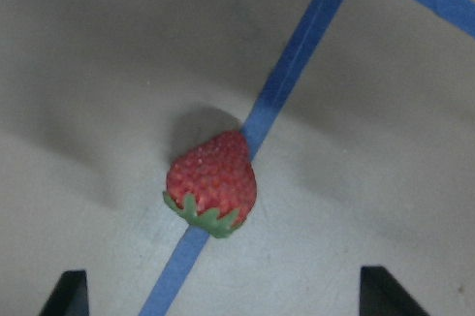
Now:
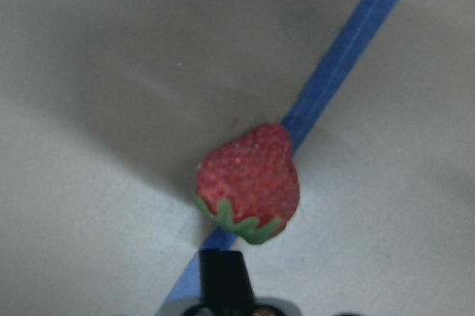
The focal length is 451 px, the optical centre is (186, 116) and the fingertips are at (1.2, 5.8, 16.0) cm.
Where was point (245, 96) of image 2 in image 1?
[207, 108]
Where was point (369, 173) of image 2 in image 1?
[321, 173]
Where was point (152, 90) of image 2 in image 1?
[125, 107]
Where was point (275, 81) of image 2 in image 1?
[231, 94]
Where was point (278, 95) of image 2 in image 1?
[236, 106]
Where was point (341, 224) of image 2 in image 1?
[301, 222]
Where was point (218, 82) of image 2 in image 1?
[183, 97]
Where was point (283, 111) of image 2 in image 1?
[241, 121]
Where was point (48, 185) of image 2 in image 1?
[35, 197]
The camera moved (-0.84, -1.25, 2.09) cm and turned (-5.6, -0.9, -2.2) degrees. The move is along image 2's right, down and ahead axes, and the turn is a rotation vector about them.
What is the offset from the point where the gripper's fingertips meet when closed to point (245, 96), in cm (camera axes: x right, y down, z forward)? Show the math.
Match in image 1: (207, 108)
Lens distortion: small
With the camera's turn undone = (207, 108) rotated by (5.6, 0.9, 2.2) degrees = (215, 65)
Parallax in y = 65 - 96 = -31 px
Pixels from centre = 65 - 116 = -51 px
Depth = (focal length * move down - pixels from centre * move ahead) / parallax = (451 * (-1.25) - (-51) * 2.09) / (-31) = (-563.75 - (-106.59)) / (-31) = -457.16 / (-31) = 14.7 cm
Right of the camera = (x - centre x) * depth / focal length = (245 - 186) * 14.7 / 451 = 1.9 cm
Down from the camera = (y - centre y) * depth / focal length = (96 - 116) * 14.7 / 451 = -0.7 cm
Offset = (right, down, depth) - fingertips = (1.9, -0.7, 14.7) - (1.2, 5.8, 16.0) = (0.7, -6.5, -1.3) cm
Would the fingertips close on that exact spot? no
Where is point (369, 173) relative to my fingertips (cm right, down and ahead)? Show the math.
Match in image 1: (321, 173)
Lens distortion: small
With the camera's turn undone = (321, 173) rotated by (5.6, 0.9, 2.2) degrees = (326, 134)
Parallax in x = 326 - 369 = -43 px
Pixels from centre = 326 - 186 = 140 px
Depth = (focal length * move right - pixels from centre * move ahead) / parallax = (451 * (-0.84) - 140 * 2.09) / (-43) = (-378.84 - 292.6) / (-43) = -671.44 / (-43) = 15.6 cm
Right of the camera = (x - centre x) * depth / focal length = (369 - 186) * 15.6 / 451 = 6.3 cm
Down from the camera = (y - centre y) * depth / focal length = (173 - 116) * 15.6 / 451 = 2.0 cm
Offset = (right, down, depth) - fingertips = (6.3, 2.0, 15.6) - (1.2, 5.8, 16.0) = (5.1, -3.8, -0.4) cm
Would the fingertips close on that exact spot? no
